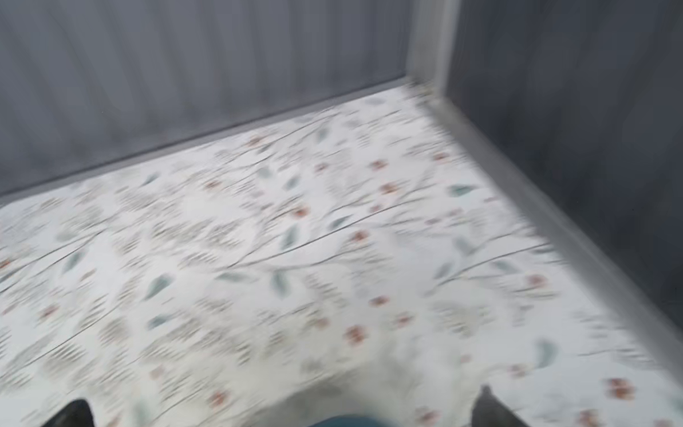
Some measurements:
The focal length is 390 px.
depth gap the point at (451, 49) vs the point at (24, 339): 24 cm
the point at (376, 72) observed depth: 62 cm
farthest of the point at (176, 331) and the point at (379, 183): the point at (379, 183)
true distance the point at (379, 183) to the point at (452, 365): 21 cm
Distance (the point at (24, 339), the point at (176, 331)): 16 cm
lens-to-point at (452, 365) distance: 34 cm
